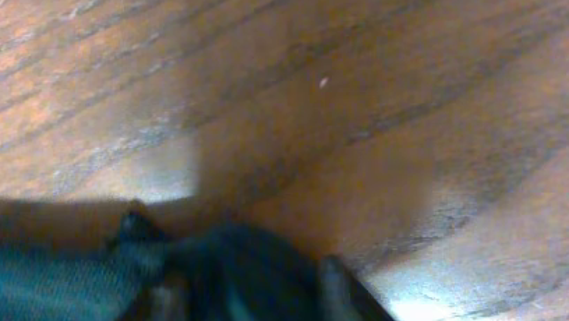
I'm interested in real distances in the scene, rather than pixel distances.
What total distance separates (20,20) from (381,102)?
0.254 feet

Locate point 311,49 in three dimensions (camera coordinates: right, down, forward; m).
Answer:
(0.005, -0.021, 0.086)

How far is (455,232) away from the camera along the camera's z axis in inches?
3.74

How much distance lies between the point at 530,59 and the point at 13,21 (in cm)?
10.3

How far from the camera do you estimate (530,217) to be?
9.2 cm

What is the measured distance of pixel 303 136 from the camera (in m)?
0.09

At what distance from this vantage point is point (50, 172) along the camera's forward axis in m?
0.10

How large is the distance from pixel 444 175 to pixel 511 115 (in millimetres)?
16

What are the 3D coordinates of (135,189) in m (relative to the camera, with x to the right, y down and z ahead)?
(-0.033, 0.006, 0.100)

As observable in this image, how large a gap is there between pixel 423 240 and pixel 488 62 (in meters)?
0.04

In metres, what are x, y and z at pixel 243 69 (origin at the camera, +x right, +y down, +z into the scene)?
(-0.008, -0.018, 0.089)

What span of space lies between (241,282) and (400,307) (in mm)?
35

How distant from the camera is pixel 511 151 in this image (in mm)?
89

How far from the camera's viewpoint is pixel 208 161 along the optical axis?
9.6 cm

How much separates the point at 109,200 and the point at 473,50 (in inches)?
3.23

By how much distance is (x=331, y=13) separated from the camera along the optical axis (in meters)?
0.08

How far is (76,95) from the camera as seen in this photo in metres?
0.10

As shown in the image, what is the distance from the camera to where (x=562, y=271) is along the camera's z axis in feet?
0.31
